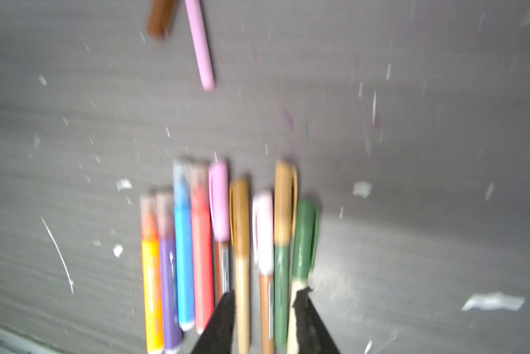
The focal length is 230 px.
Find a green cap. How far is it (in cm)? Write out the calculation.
Pixel: (306, 233)
Edges: (302, 278), (309, 200)
Span in the image = sqrt((309 - 302)^2 + (278 - 200)^2) = 78 px
Actual span ≈ 5.7 cm
Distance = focal length * actual span / span in the image = 230 * 5.7 / 78 = 16.8 cm
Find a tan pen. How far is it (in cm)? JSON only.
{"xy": [238, 190], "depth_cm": 18.2}
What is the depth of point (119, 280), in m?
0.223
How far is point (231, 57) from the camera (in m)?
0.189
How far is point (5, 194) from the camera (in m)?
0.251
